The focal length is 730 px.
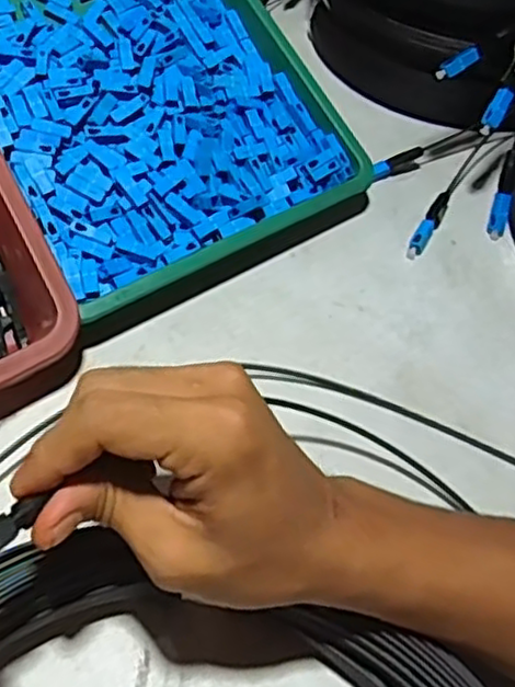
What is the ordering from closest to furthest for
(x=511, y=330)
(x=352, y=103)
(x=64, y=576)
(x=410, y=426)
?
(x=64, y=576) < (x=410, y=426) < (x=511, y=330) < (x=352, y=103)

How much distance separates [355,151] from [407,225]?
61 mm

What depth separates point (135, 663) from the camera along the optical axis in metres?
0.324

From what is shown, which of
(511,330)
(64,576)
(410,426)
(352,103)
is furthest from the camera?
(352,103)

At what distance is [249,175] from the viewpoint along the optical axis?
468mm

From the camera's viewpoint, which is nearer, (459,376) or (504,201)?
(459,376)

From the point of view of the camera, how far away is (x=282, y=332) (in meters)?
0.433

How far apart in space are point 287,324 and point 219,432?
0.665ft

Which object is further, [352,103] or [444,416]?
[352,103]

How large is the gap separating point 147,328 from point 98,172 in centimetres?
10.2

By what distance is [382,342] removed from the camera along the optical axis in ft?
1.434

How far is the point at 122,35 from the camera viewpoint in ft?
1.547

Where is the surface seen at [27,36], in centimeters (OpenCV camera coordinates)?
(-15.4, -20.5, 45.0)

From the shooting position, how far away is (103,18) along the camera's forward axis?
1.557 ft

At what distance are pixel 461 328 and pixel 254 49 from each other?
0.239 meters

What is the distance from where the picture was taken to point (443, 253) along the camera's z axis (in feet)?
1.591

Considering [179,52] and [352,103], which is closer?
[179,52]

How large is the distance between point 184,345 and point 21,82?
0.199m

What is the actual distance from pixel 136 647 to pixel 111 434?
0.423 feet

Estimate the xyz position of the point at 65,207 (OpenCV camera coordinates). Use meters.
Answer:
(-0.115, -0.081, 0.421)

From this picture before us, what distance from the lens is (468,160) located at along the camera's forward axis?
529 mm

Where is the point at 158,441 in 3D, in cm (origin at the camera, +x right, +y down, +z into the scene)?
(-3.2, 3.0, 24.1)

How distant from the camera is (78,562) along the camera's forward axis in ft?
1.016
